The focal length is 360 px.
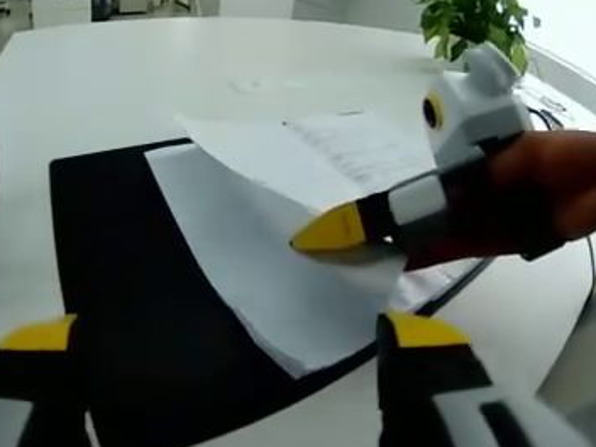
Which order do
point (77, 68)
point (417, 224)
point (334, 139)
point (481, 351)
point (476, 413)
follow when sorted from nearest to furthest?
point (476, 413) < point (417, 224) < point (481, 351) < point (334, 139) < point (77, 68)

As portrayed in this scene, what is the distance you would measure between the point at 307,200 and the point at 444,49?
2.534ft

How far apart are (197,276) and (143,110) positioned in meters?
0.29

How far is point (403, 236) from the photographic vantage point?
220 mm

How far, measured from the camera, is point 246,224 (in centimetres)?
32.1

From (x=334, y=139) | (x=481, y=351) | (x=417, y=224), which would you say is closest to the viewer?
(x=417, y=224)

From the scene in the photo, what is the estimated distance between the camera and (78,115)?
0.40 metres

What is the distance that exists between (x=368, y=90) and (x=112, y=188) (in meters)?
0.54

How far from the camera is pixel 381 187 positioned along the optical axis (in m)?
0.40

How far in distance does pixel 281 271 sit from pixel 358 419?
0.13 meters

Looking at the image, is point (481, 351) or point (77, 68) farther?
point (77, 68)

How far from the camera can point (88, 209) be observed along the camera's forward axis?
0.949 feet

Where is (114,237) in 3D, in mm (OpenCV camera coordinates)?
(-153, 17, 274)

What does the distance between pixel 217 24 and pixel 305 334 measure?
3.174 feet

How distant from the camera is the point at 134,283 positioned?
0.25 metres

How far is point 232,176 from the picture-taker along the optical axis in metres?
0.37

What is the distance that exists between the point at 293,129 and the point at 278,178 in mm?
112

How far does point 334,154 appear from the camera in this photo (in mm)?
433

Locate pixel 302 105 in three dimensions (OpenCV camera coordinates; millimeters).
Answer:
(10, -187, 552)

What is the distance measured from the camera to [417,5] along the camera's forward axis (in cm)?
241.2

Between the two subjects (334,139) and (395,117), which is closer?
(334,139)

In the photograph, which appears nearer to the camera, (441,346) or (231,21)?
(441,346)

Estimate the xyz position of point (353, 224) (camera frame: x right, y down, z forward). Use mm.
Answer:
(34, 1, 222)
